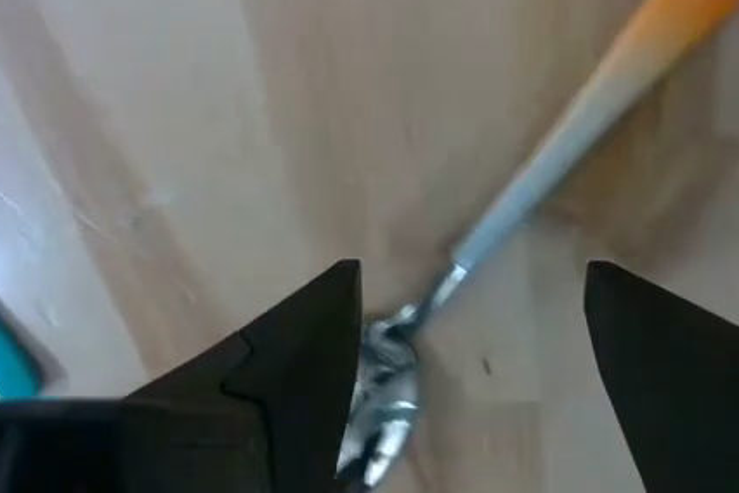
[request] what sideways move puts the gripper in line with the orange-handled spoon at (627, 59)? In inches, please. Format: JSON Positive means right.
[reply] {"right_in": 1.0}
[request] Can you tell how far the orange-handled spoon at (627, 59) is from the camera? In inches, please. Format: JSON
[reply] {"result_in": 3.8}
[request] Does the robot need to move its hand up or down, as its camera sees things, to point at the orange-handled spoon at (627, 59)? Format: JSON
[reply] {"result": "up"}
